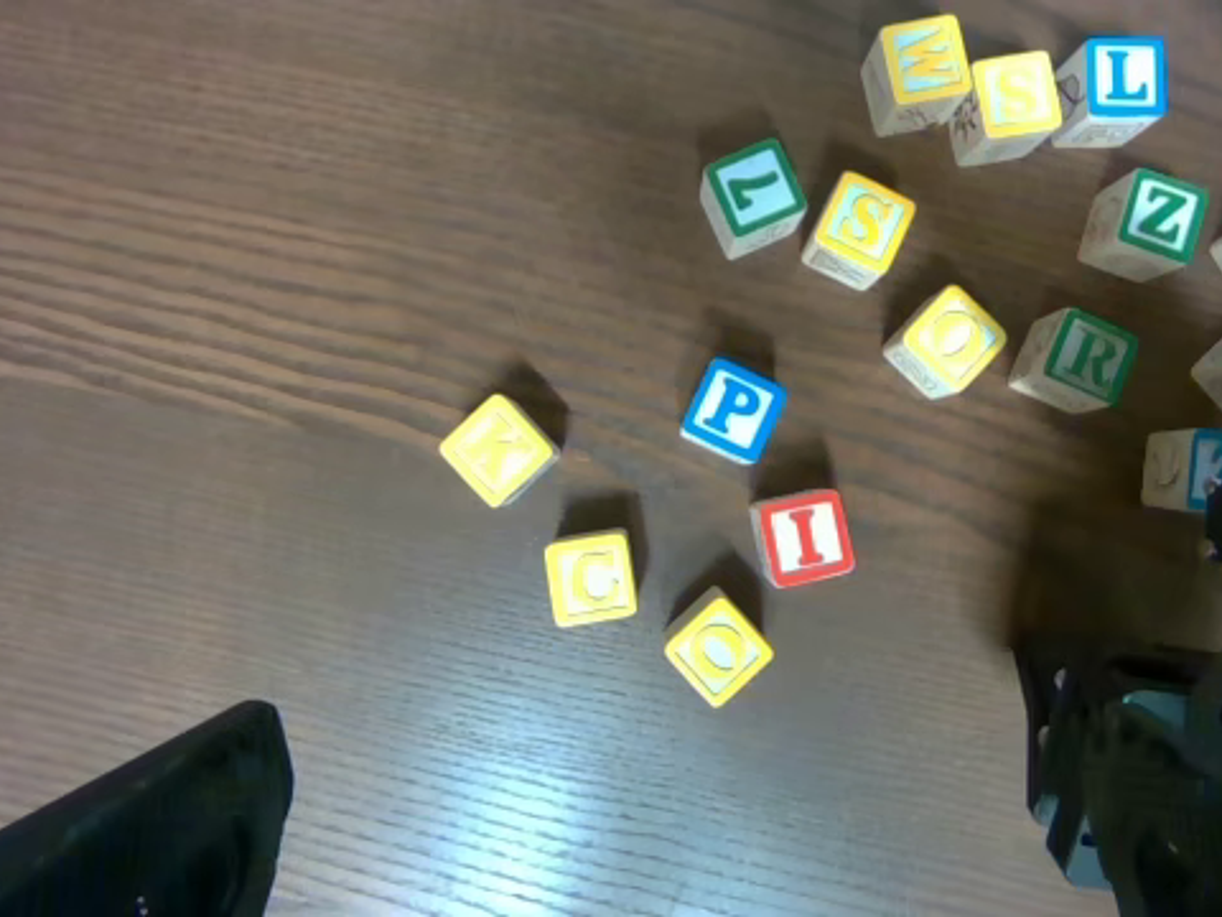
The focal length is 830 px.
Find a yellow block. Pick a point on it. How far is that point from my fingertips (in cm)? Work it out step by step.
Where the fingertips would meet: pixel (671, 752), depth ~ 9.5 cm
Yellow block: pixel (586, 561), depth ~ 29.6 cm
Ahead = object depth - fingertip depth = 29.6 - 9.5 = 20.1 cm
Right of the fingertips ~ -3.2 cm
Down from the fingertips ~ 0.3 cm
Distance = sqrt(ahead**2 + right**2 + down**2) = sqrt(20.1**2 + (-3.2)**2 + 0.3**2) = 20.4 cm
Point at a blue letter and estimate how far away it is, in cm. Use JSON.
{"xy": [739, 398], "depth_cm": 29.9}
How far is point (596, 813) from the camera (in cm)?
32.4
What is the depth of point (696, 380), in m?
0.329
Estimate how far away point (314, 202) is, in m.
0.326
